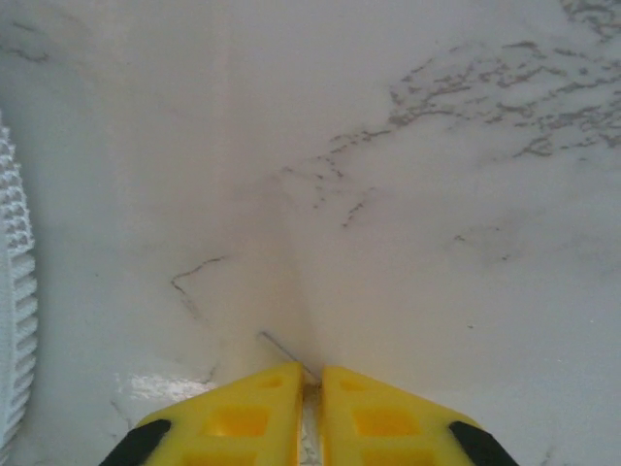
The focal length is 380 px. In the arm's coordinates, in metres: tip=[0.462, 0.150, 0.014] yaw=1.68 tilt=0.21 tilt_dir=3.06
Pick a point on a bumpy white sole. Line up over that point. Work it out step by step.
Bumpy white sole: at (13, 291)
Where the gripper would land: (312, 380)
Error right in the image ~ -0.068 m
Error up in the image ~ 0.025 m
Image right, in the arm's axes = (cos(yaw), sin(yaw)) = (cos(1.68), sin(1.68)) = (-0.109, 0.994)
Image up, in the arm's axes = (-sin(yaw), cos(yaw)) = (-0.994, -0.109)
Move = error right * image right + error up * image up = -0.068 * (-0.109, 0.994) + 0.025 * (-0.994, -0.109) = (-0.017, -0.070) m
New position = tip + move = (0.462, 0.150) + (-0.017, -0.070) = (0.445, 0.080) m
Length of the move = sqrt((-0.017)**2 + (-0.070)**2) = 0.072 m
Already lined up (within 0.02 m)? 0.072 >= 0.02, so no
